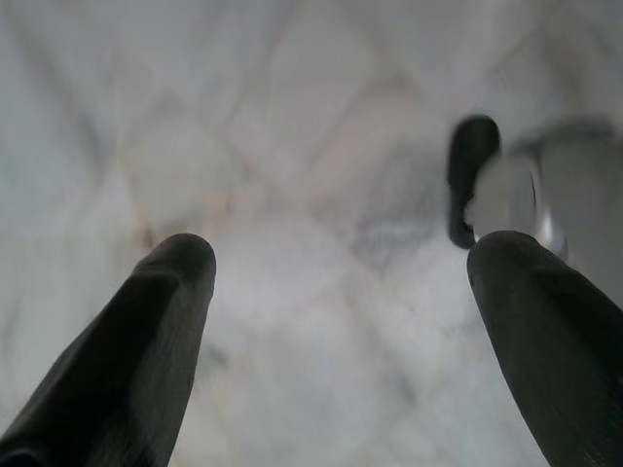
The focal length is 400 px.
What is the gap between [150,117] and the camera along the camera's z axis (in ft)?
1.994

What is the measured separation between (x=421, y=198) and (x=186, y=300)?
0.539 meters

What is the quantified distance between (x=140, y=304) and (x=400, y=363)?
62.7 centimetres

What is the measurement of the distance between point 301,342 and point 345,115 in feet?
1.202

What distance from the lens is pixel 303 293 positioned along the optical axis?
635mm

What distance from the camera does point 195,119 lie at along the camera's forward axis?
59.9cm

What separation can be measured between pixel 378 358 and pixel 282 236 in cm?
25.1

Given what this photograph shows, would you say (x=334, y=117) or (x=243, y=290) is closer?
(x=334, y=117)

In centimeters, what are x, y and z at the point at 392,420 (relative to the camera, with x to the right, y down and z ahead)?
(13.1, 31.4, 66.0)

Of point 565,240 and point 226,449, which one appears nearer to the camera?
point 565,240

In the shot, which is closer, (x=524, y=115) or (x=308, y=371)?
(x=524, y=115)

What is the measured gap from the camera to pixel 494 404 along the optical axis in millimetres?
632

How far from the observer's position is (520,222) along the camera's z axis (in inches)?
9.88

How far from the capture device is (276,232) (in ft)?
2.035

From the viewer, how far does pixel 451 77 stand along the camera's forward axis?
543 mm

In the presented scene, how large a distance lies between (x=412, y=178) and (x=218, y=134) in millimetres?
297

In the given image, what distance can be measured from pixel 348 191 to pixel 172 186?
27.7 centimetres

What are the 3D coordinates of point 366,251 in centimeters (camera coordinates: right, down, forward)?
(8.0, 2.8, 60.9)

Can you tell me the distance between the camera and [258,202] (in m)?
0.614

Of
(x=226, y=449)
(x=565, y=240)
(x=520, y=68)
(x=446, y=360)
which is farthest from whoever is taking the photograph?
(x=226, y=449)

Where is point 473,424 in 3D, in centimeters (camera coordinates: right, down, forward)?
(26.0, 31.4, 64.4)

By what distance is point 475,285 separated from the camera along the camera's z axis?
3.93 inches

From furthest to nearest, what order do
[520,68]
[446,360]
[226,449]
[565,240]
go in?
1. [226,449]
2. [446,360]
3. [520,68]
4. [565,240]
